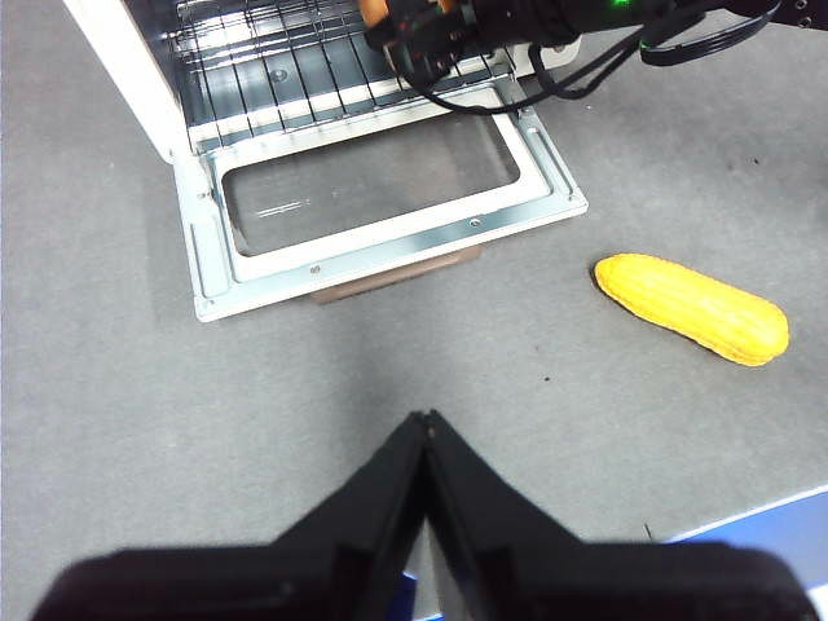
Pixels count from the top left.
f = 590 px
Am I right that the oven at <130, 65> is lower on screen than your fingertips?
no

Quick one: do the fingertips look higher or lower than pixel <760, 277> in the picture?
lower

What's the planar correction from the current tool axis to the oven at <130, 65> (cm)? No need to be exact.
left: 20 cm, up: 9 cm

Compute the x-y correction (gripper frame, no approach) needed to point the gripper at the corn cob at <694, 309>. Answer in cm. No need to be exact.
right: 19 cm, down: 7 cm

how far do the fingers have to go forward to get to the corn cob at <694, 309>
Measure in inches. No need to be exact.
11 in

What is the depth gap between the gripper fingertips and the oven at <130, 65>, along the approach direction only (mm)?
330 mm

